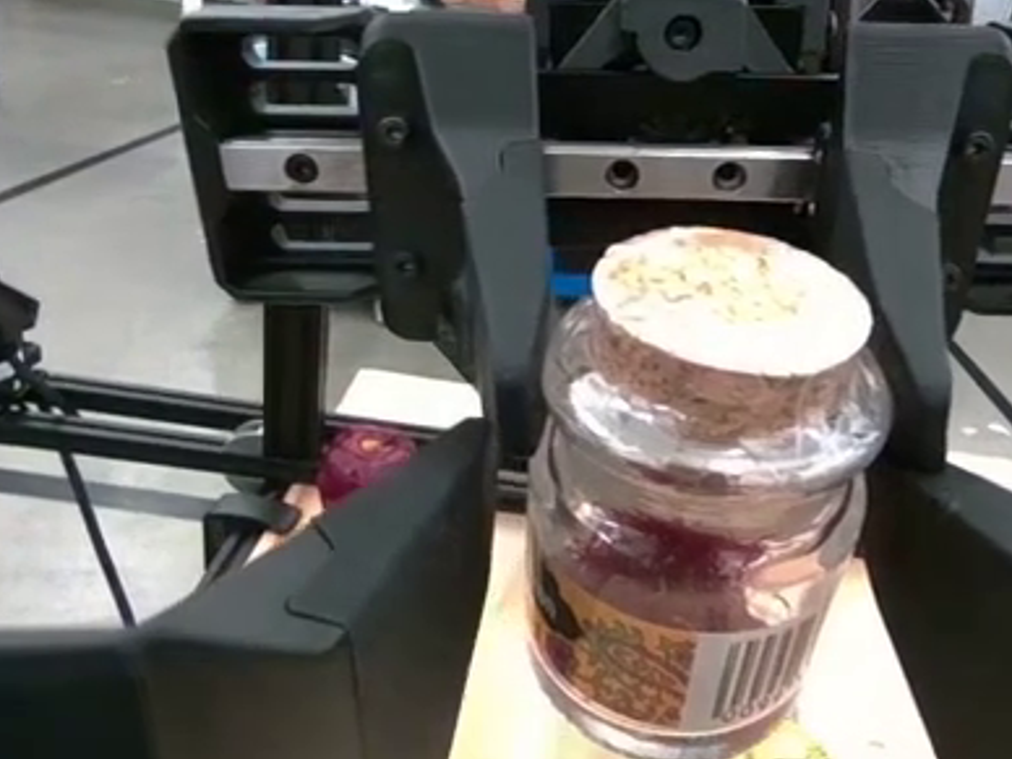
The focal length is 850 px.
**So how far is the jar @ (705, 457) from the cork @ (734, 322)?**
I'd say 1.4 centimetres.

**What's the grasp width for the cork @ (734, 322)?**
Just about 2.8 centimetres.

